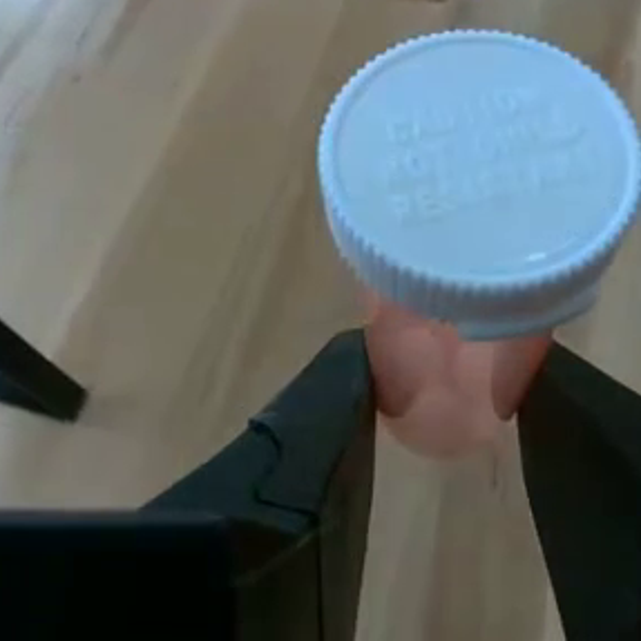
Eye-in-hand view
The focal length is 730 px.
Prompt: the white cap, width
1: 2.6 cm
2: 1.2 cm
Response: 1: 2.6 cm

